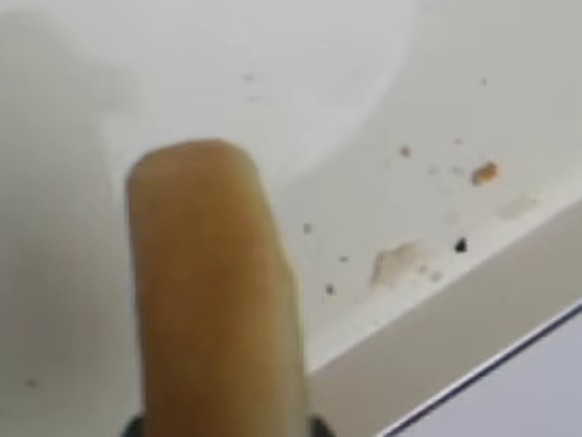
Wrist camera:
pixel (242, 194) further from lens than pixel (524, 213)
True or false?
false
Distance from camera: which is greater, pixel (501, 69) or pixel (252, 254)?
pixel (501, 69)
Tell me how far into the scene pixel (398, 379) sits, measured from the camera. Measure in inches.
roughly 9 inches
i need the depth for pixel (383, 227)
Measure in inches.
roughly 10 inches
How far does the camera sit from pixel (156, 130), in inches?
roughly 8 inches
